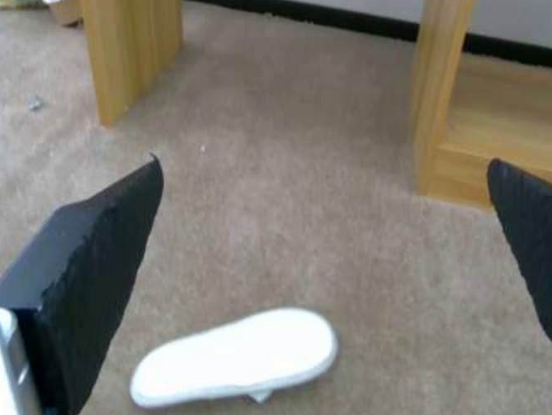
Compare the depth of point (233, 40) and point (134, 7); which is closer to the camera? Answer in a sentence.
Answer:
Point (134, 7) is closest.
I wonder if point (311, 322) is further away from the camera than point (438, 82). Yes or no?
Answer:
no
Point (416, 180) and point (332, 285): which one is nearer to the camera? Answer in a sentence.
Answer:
The nearer one is point (332, 285).
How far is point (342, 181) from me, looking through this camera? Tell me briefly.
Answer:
80.4 cm or so.
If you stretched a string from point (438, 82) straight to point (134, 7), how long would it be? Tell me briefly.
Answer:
roughly 66.7 cm
